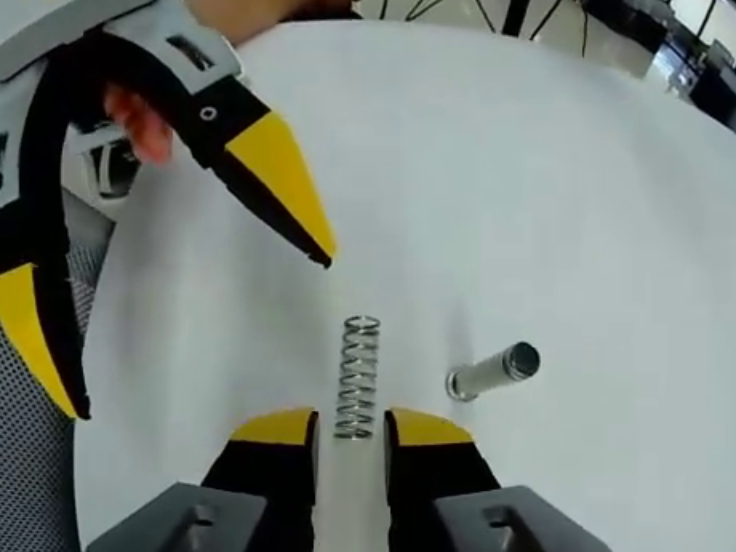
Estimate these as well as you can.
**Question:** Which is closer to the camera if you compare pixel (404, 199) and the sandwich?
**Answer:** no sandwich visible

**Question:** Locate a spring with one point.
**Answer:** (357, 373)

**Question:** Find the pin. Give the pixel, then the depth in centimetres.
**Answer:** (495, 367), 9.6cm

